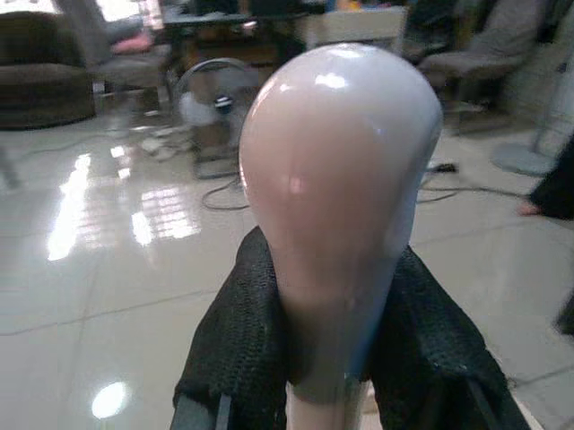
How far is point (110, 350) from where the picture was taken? 89.8 centimetres
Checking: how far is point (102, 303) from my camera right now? 102.5 centimetres
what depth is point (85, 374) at 85.0 centimetres
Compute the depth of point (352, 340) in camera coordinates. 6.7 centimetres
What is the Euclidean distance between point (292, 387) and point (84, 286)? 119.1 centimetres
